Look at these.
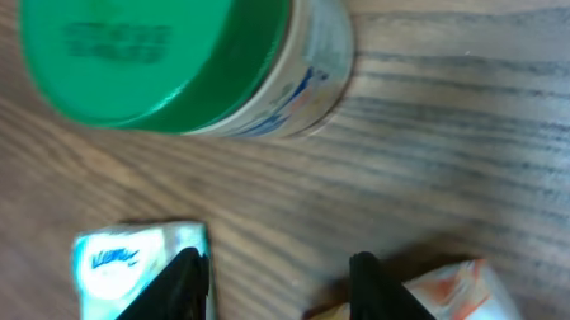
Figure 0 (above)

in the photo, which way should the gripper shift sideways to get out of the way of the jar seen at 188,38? Right
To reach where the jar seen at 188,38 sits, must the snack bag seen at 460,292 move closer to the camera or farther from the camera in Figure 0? Closer
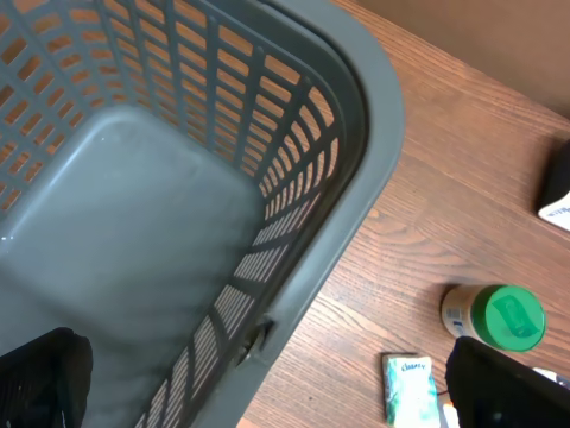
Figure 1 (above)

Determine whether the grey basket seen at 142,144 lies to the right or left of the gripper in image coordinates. Left
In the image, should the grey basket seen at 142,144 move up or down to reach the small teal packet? Down
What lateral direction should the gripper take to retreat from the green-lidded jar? Left
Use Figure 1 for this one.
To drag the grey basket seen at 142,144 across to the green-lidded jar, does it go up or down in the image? Down
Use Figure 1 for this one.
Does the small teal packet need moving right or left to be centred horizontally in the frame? Left
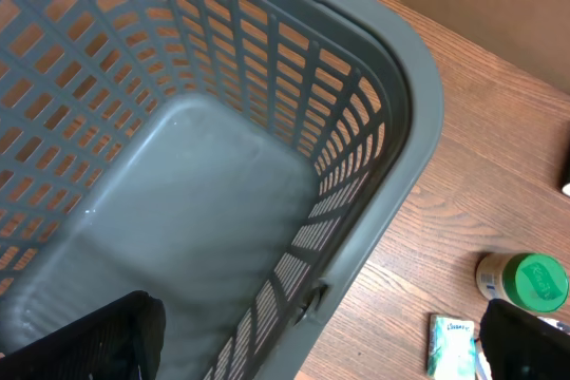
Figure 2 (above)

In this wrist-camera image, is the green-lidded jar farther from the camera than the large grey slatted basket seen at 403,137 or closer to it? Farther
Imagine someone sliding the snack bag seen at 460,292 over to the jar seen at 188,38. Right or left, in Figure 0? Left
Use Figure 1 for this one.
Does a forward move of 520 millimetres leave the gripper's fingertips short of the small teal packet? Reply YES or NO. NO
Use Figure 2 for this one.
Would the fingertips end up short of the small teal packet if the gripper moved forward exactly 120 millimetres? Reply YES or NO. YES
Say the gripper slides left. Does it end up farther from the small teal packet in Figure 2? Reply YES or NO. YES
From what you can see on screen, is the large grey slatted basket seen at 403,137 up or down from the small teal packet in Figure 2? Up
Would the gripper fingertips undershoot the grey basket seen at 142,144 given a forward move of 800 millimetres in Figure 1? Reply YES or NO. NO
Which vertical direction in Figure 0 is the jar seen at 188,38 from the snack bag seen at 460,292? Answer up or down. Up
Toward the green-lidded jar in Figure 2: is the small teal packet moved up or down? Up
